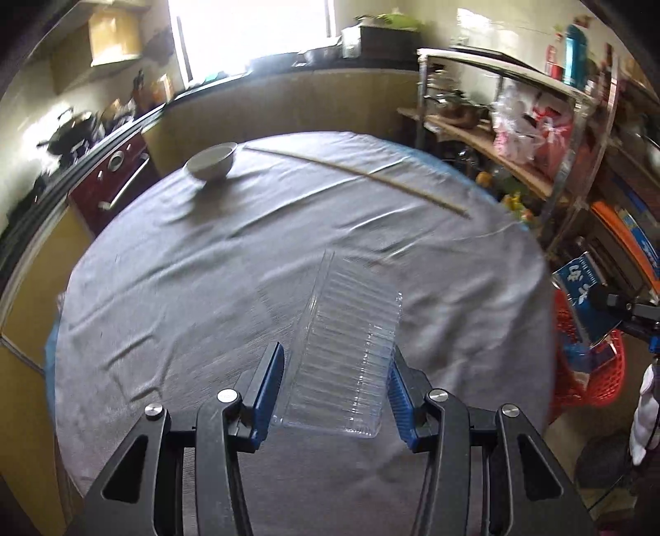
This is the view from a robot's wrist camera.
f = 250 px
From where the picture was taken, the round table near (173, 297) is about 11.2 inches away.
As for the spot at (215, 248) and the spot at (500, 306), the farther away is the spot at (215, 248).
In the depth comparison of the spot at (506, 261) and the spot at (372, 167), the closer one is the spot at (506, 261).
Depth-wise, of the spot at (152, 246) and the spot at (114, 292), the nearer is the spot at (114, 292).
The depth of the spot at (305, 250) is 12.6 inches.
